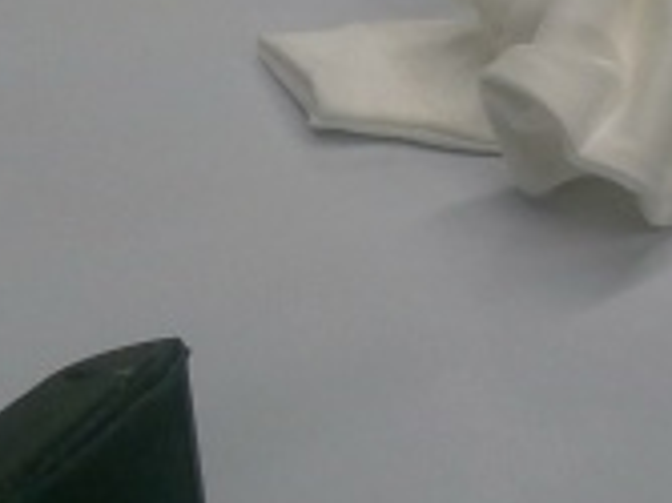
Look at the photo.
line length the spot at pixel (223, 6) to the garment at (665, 54):
18 cm
range the spot at pixel (565, 303) to the spot at pixel (521, 90):
5 cm
nearer of the spot at pixel (223, 6) and the spot at pixel (549, 2):
the spot at pixel (549, 2)
the garment at (665, 54) depth value:
22 cm
